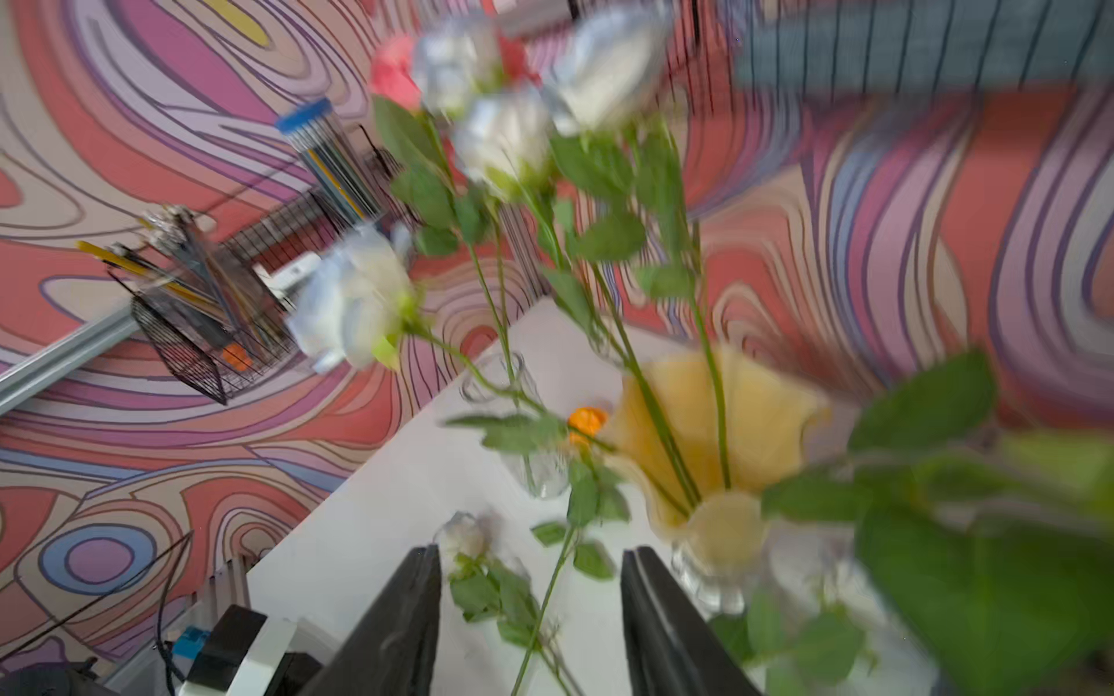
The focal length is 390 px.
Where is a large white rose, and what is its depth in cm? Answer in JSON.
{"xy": [601, 83], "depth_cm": 21.8}
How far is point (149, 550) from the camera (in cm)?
57.3
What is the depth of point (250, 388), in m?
0.599
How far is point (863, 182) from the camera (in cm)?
37.9
